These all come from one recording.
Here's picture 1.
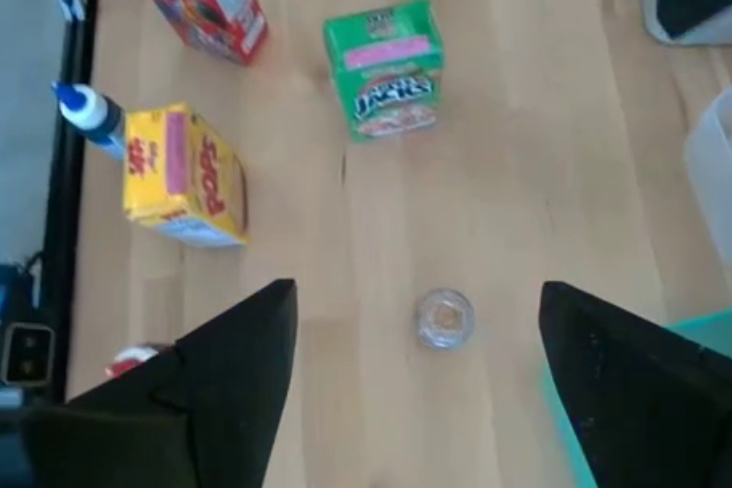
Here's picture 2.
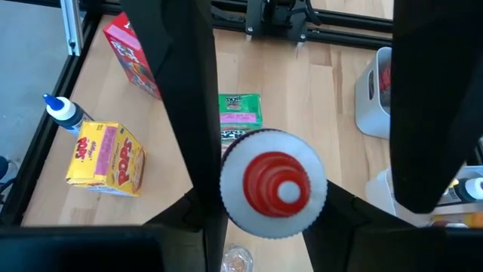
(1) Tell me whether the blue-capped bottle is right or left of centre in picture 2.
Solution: left
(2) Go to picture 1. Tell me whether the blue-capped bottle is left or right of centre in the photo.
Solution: left
